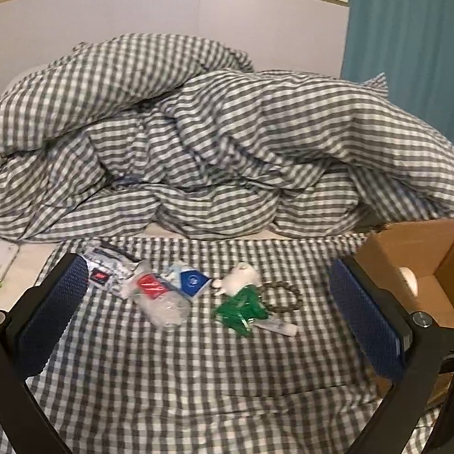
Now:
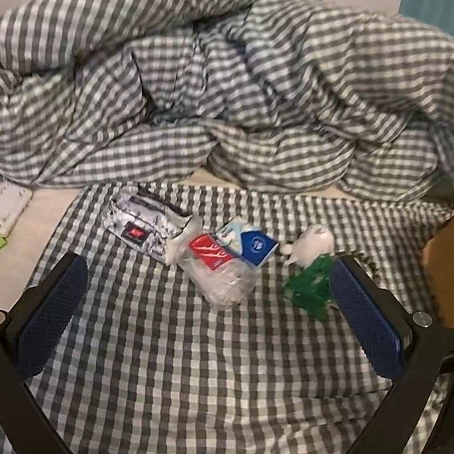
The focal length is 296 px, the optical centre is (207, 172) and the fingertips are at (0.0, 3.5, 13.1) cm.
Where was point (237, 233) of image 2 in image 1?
[177, 273]
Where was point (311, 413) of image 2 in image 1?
[238, 407]
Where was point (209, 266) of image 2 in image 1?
[151, 296]
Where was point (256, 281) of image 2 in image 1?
[192, 309]
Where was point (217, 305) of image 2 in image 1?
[161, 327]
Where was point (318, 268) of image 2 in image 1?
[241, 297]
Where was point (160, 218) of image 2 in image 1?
[117, 264]
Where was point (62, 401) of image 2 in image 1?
[47, 399]
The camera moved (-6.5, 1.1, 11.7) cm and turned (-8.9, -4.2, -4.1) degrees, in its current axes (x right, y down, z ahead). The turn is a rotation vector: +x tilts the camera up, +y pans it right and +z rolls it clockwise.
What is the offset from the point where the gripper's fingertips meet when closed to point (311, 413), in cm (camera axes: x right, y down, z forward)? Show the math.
Same point in image 1: (238, 407)
Lens distortion: too large to triangulate
Depth ≈ 21.4 cm
Right of the camera ≈ 10.8 cm
Down from the camera ≈ 24.8 cm
Offset = (right, down, depth) − fingertips = (10.8, 24.8, 21.4) − (0.0, 3.5, 13.1) = (10.8, 21.3, 8.3) cm
Between the fingers? no
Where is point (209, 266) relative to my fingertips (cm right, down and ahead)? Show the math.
Same point in image 1: (151, 296)
Lens distortion: too large to triangulate
Depth ≈ 31.3 cm
Right of the camera ≈ 0.2 cm
Down from the camera ≈ 10.2 cm
Offset = (right, down, depth) − fingertips = (0.2, 10.2, 31.3) − (0.0, 3.5, 13.1) = (0.2, 6.7, 18.2) cm
Between the fingers? no
